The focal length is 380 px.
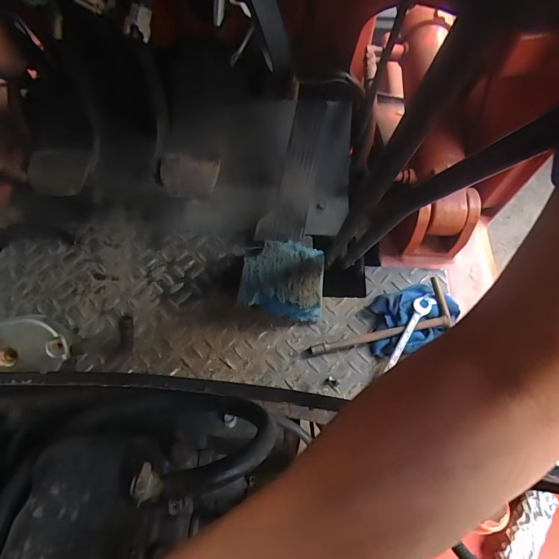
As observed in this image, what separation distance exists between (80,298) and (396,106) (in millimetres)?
651

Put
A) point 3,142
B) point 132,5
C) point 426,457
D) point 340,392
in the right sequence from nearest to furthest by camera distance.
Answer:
point 426,457
point 132,5
point 340,392
point 3,142

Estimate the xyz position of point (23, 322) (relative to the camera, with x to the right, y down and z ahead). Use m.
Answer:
(-0.307, 0.051, 0.459)

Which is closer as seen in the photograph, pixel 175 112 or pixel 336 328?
pixel 336 328

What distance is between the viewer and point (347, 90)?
0.643 m

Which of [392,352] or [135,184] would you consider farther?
[135,184]

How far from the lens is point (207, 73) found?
0.697m

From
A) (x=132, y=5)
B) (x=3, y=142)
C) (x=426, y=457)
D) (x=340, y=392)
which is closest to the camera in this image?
(x=426, y=457)

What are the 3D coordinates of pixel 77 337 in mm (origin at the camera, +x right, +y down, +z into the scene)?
(-283, 82, 535)

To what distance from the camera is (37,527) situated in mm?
306

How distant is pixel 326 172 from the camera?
632 mm

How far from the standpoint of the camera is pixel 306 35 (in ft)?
1.938

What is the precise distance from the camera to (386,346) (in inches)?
21.13

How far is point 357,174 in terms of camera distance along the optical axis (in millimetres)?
645

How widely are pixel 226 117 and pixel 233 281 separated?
0.918 feet

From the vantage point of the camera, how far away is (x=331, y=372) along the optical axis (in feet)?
1.736

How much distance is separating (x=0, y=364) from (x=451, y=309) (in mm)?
593

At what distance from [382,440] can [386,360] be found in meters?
0.339

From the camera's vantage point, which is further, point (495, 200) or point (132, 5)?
point (495, 200)

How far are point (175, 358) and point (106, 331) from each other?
0.107 meters

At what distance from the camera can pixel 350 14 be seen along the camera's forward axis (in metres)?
0.589

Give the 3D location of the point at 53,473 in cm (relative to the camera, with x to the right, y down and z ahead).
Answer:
(-19.4, 16.7, 32.9)

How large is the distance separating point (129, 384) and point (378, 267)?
42.4 cm
